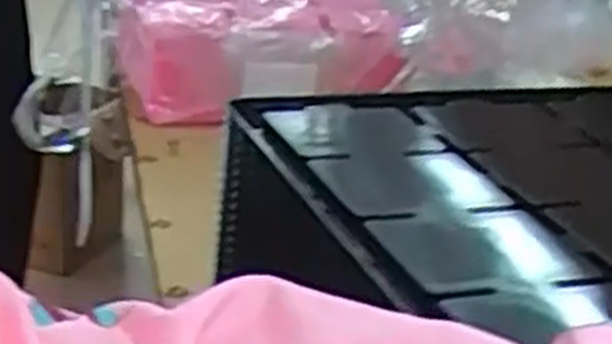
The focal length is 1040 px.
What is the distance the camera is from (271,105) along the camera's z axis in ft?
2.226

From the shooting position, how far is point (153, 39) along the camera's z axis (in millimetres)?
1155

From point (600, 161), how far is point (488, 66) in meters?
0.574

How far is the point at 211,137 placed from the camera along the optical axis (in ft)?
3.712

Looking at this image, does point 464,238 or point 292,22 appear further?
point 292,22

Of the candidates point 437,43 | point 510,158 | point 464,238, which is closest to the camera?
point 464,238

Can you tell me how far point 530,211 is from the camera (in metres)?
0.558

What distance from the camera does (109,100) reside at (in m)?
2.062

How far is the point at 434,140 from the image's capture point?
64.6cm

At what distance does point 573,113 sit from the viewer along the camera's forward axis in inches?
28.90

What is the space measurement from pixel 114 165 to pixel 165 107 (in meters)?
1.006

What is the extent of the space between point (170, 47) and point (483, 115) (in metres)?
0.518

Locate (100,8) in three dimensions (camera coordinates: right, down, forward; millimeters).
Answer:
(-281, -223, 1419)

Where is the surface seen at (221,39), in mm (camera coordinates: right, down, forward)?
(-92, -144, 1139)

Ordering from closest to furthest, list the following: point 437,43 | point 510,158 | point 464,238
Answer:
1. point 464,238
2. point 510,158
3. point 437,43

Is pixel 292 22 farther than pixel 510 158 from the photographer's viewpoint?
Yes

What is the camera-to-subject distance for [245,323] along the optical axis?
0.811 ft

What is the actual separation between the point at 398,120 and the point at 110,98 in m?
1.451

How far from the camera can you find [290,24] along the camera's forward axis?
1153 millimetres

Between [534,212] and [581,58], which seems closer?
[534,212]

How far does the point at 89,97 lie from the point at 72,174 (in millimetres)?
218

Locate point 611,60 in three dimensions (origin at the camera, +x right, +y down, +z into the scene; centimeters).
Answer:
(47.5, -17.2, 163.7)

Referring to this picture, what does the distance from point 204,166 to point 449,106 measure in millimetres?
455
